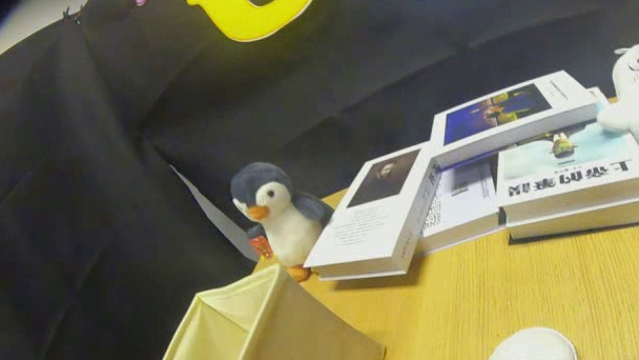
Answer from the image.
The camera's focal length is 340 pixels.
[request] Let me check the distance from the surface at (x=212, y=267) to the surface at (x=162, y=324). In inches, please.
[reply] 11.0in
[request] How far does the camera sit from the surface at (x=306, y=246) (inches)?
[reply] 22.8in
[request] How much extra depth does the surface at (x=162, y=324) have over the surface at (x=395, y=73) (inches)?
[reply] 7.9in
[request] What distance is the surface at (x=511, y=204) from the camera at (inches)?
[reply] 12.1in
[request] In three-dimensional space, how far apart are the surface at (x=504, y=217) and the surface at (x=395, y=73) (inches)?
[reply] 18.8in
[request] So how far away from us is the surface at (x=212, y=267) in this picture (inches)?
[reply] 42.9in
